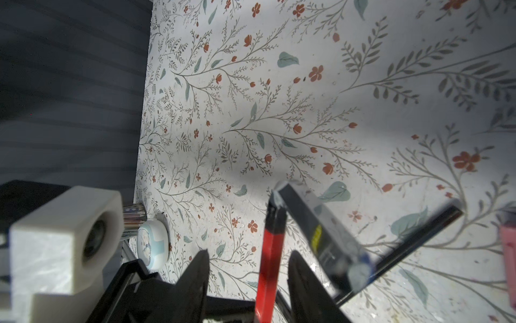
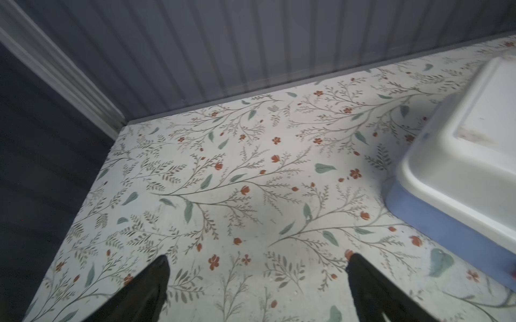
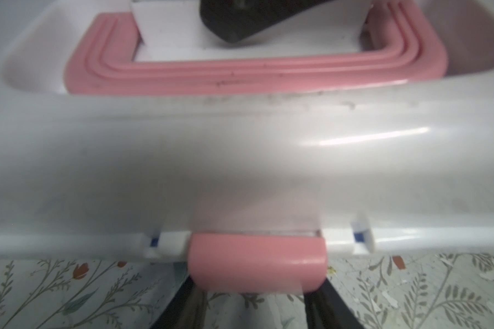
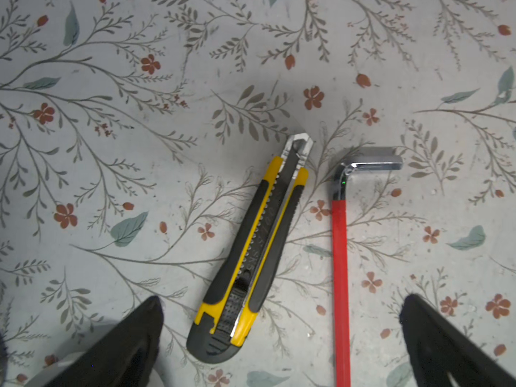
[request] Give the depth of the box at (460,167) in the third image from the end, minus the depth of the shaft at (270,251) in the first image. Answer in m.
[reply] 0.05
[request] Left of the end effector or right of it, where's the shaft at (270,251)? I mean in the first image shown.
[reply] right
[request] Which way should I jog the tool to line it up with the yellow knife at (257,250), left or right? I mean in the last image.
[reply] left
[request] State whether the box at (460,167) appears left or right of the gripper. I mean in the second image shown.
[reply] right
